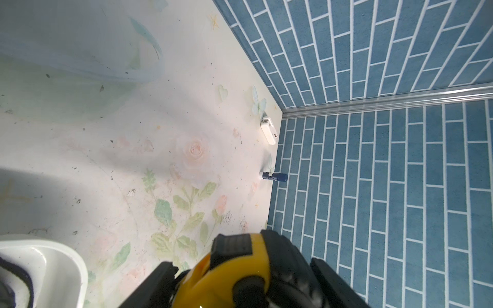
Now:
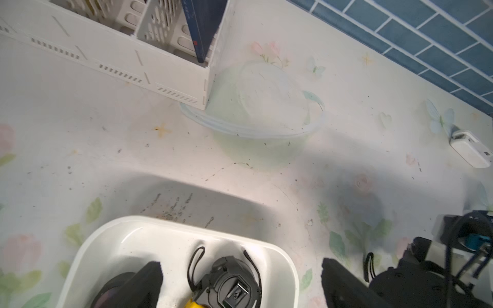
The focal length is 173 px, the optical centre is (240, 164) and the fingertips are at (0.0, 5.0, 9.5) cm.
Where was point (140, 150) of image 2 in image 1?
out of view
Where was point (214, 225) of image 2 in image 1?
out of view
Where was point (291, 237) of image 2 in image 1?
[100, 214]
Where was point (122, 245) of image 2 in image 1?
out of view
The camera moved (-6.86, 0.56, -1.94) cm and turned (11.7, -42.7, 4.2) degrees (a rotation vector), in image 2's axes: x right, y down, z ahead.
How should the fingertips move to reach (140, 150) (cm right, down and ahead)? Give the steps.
Same point in image 1: out of view, so can't triangulate
Depth by eye ≈ 24.8 cm
Right of the camera ≈ -14.5 cm
Down from the camera ≈ -2.0 cm
Offset = (right, down, depth) - fingertips = (-14.5, -2.0, 24.8) - (0.0, 5.0, 9.5) = (-14.5, -7.0, 15.3) cm
Is that point where the fingertips would close? no
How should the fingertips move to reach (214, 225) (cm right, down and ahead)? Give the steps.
Same point in image 1: out of view, so can't triangulate
Depth by eye ≈ 26.3 cm
Right of the camera ≈ -4.0 cm
Down from the camera ≈ 8.6 cm
Offset = (right, down, depth) - fingertips = (-4.0, 8.6, 26.3) - (0.0, 5.0, 9.5) = (-4.0, 3.6, 16.8) cm
Is that point where the fingertips would close? no
